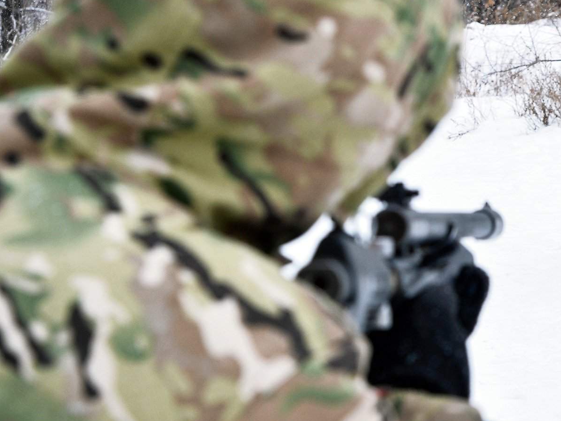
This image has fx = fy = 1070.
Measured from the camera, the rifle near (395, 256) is 121 centimeters away.
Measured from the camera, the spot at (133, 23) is 106 centimeters away.
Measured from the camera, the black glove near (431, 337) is 123 centimeters away.
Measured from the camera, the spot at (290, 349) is 103 centimeters away.
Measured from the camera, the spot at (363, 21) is 109 centimeters away.
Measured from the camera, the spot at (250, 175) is 107 centimeters away.
